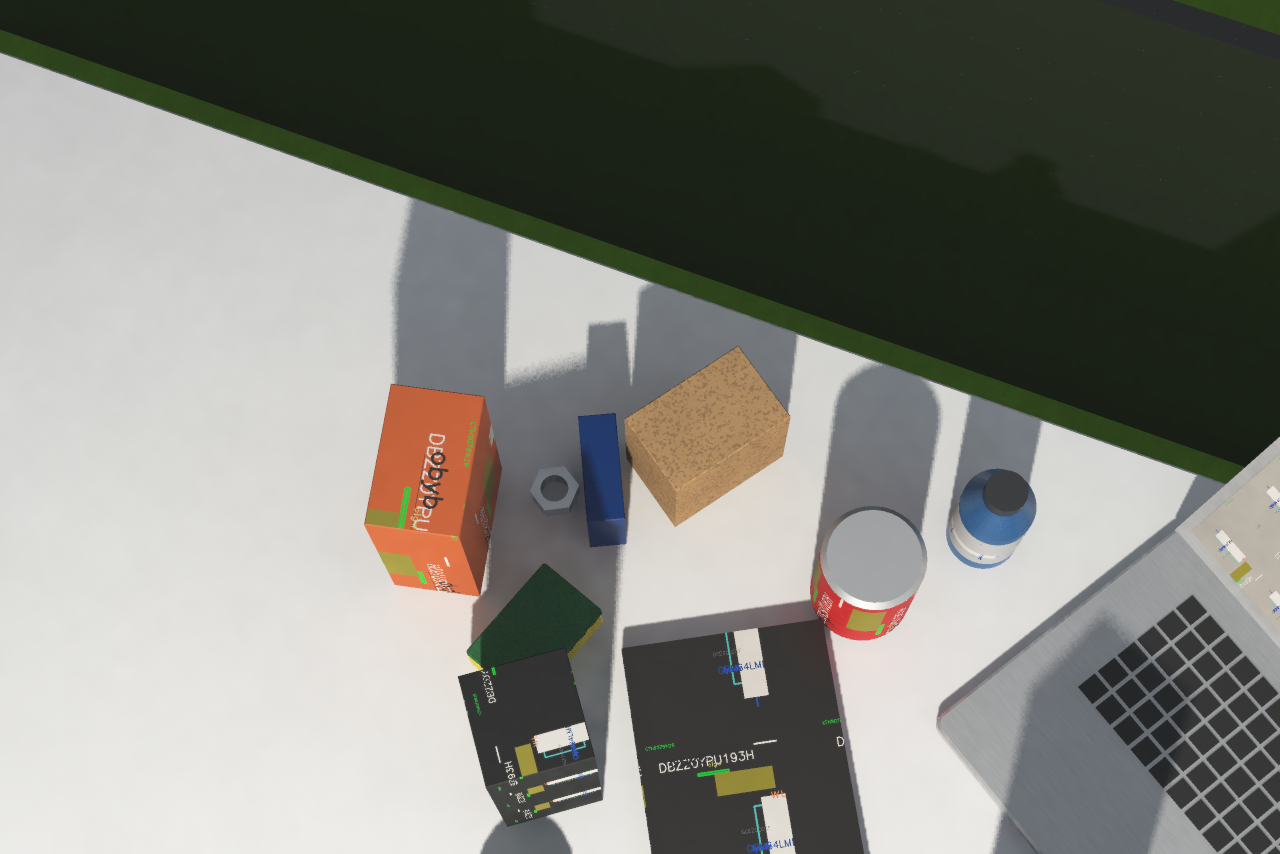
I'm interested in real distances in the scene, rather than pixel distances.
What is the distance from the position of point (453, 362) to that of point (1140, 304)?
0.75 meters

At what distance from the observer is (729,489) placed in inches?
61.34

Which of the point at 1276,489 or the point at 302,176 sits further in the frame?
the point at 302,176

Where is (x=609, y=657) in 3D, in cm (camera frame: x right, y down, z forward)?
(-2.2, 16.9, 152.6)

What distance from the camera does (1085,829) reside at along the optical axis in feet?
4.83

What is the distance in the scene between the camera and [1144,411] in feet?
7.37

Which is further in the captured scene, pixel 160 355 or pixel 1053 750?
pixel 160 355

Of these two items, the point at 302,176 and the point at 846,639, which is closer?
the point at 846,639

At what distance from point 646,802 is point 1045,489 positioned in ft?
1.25

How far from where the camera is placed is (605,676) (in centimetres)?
152.2

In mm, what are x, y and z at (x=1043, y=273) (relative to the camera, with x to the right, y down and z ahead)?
(392, -149, 2022)

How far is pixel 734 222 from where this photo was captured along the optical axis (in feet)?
7.17

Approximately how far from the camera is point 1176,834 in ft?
4.83

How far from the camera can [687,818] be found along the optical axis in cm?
147.4

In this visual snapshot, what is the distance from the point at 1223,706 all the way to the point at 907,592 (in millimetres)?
263

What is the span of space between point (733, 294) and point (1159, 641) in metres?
0.93

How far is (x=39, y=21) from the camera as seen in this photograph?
2.39m
